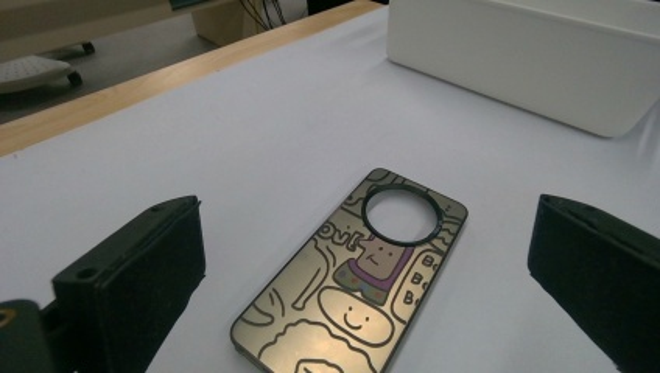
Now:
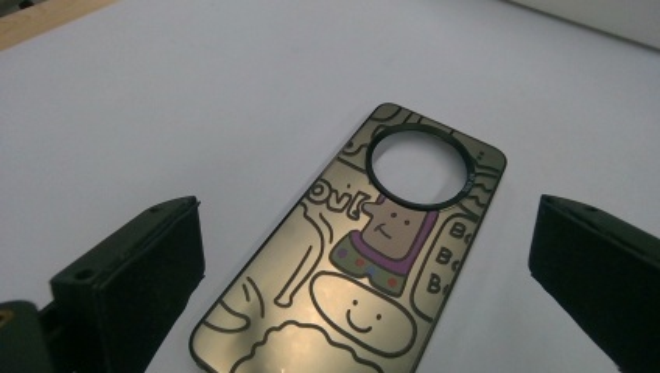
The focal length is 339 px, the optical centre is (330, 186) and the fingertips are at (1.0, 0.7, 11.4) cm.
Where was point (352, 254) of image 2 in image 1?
[349, 274]
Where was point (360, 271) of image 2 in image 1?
[355, 286]
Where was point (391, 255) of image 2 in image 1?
[377, 276]
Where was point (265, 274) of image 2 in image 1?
[285, 286]
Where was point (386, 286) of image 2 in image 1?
[373, 298]
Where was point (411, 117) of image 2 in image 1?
[397, 179]
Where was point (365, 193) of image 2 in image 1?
[360, 232]
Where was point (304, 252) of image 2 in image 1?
[314, 272]
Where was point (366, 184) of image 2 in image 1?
[361, 226]
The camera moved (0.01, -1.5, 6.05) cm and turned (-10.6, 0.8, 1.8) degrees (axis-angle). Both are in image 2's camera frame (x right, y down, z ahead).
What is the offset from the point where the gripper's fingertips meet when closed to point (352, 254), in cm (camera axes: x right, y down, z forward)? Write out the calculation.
Match in image 1: (349, 274)
Lens distortion: small
Without the rotation = (349, 274) rotated by (10.6, -0.8, -1.8) degrees = (345, 209)
Parallax in y = 209 - 254 = -45 px
Pixels from centre = 209 - 186 = 23 px
Depth = (focal length * move down - pixels from centre * move ahead) / parallax = (339 * (-1.5) - 23 * 6.05) / (-45) = (-508.5 - 139.15) / (-45) = -647.65 / (-45) = 14.4 cm
Right of the camera = (x - centre x) * depth / focal length = (352 - 330) * 14.4 / 339 = 0.9 cm
Down from the camera = (y - centre y) * depth / focal length = (254 - 186) * 14.4 / 339 = 2.9 cm
From the fingertips = (right, down, depth) - fingertips = (0.9, 2.9, 14.4) - (1.0, 0.7, 11.4) = (-0.1, 2.2, 3.0) cm
If I closed now, would that point be between the fingertips? no
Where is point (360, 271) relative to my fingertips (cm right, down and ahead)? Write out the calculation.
Match in image 1: (355, 286)
Lens distortion: small
Without the rotation = (355, 286) rotated by (10.6, -0.8, -1.8) degrees = (351, 220)
Parallax in y = 220 - 271 = -51 px
Pixels from centre = 220 - 186 = 34 px
Depth = (focal length * move down - pixels from centre * move ahead) / parallax = (339 * (-1.5) - 34 * 6.05) / (-51) = (-508.5 - 205.7) / (-51) = -714.2 / (-51) = 14.0 cm
Right of the camera = (x - centre x) * depth / focal length = (360 - 330) * 14.0 / 339 = 1.2 cm
Down from the camera = (y - centre y) * depth / focal length = (271 - 186) * 14.0 / 339 = 3.5 cm
From the fingertips = (right, down, depth) - fingertips = (1.2, 3.5, 14.0) - (1.0, 0.7, 11.4) = (0.2, 2.8, 2.6) cm
If I closed now, would that point be between the fingertips? no
